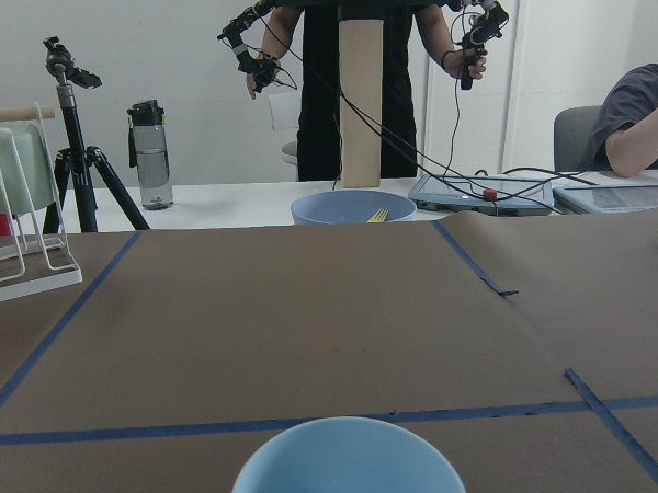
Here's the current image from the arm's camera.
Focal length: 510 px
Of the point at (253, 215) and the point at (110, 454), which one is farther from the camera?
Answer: point at (253, 215)
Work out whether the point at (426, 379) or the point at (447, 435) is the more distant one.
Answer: point at (426, 379)
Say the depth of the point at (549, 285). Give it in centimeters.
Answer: 51.0
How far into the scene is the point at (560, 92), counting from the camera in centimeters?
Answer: 257.7
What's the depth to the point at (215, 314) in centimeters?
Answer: 46.1
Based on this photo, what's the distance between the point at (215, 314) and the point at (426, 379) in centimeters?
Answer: 19.9
